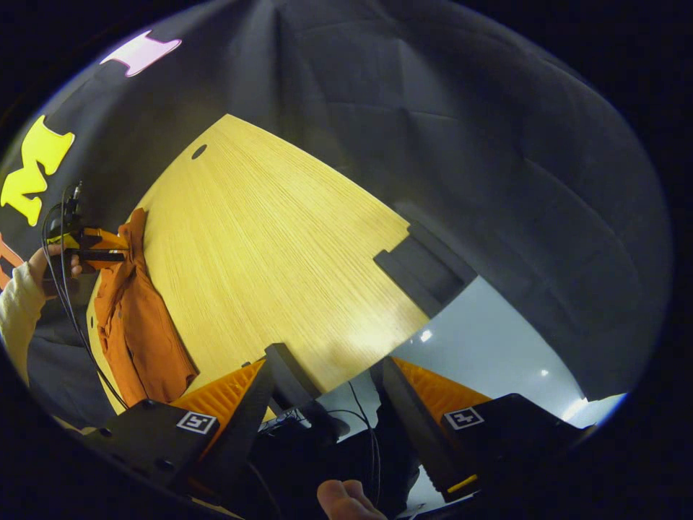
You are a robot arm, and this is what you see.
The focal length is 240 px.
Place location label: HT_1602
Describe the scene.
A wide fisheye view shows a light wooden table with a piece of cloth lying along one edge, surrounded by dark fabric. A hand at the left holds a gripper device near the cloth, and two gripper jaws with square markers reach in from the bottom. Large cut-out letters are visible on the dark backdrop at the upper left.

The spot at column 403, row 131 and the spot at column 412, row 387: which one is nearer to the camera? Reply in plain English.
Looking at the spot at column 403, row 131 and the spot at column 412, row 387, what sits nearer the lens is the spot at column 412, row 387.

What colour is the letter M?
Yellow

Which is further into the scene, the spot at column 136, row 222 or the shirt located at column 134, row 318? Reply in plain English.
In terms of distance to the camera, between the spot at column 136, row 222 and the shirt located at column 134, row 318 the larger belongs to the spot at column 136, row 222.

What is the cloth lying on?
The wooden table

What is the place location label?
The place location label is HT_1602.

